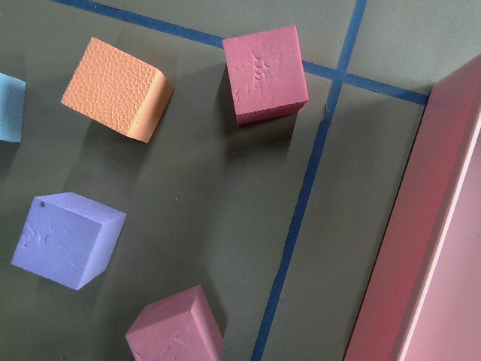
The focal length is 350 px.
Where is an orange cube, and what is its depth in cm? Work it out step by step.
Location: (116, 89)
Opposite edges: (76, 69), (162, 112)
Size in pixels = sqrt((162 - 76)^2 + (112 - 69)^2) = 96 px
True size ≈ 7.9 cm
Distance from the camera = focal length * true size / size in pixels = 350 * 7.9 / 96 = 28.8 cm
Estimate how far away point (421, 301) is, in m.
0.235
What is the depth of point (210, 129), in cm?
33.6
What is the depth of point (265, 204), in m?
0.337
